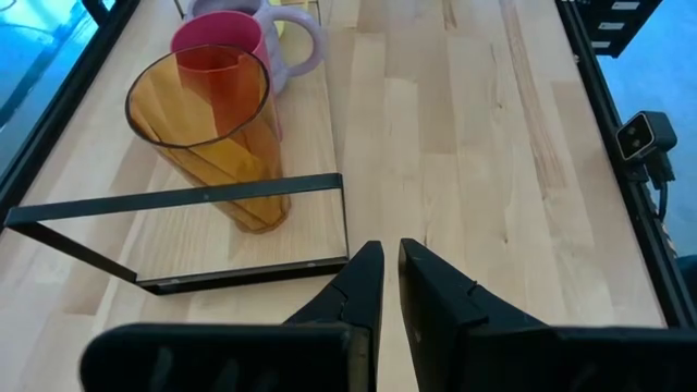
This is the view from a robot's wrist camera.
Prompt: Measured from the camera, is the spot at pixel (439, 351) farther than the spot at pixel (268, 27)?
[A] Yes
[B] No
Response: [B] No

Prompt: How far away does the spot at pixel (104, 52) sit from the point where this was shot?
[A] 0.764 m
[B] 1.091 m
[C] 0.535 m
Response: [C] 0.535 m

Prompt: Give the depth of the spot at pixel (559, 84) relative to the camera.
[A] 0.505 m
[B] 1.015 m
Response: [A] 0.505 m

Prompt: In this image, which is closer: the spot at pixel (307, 296) or the spot at pixel (246, 124)?
[A] the spot at pixel (246, 124)
[B] the spot at pixel (307, 296)
Response: [A] the spot at pixel (246, 124)

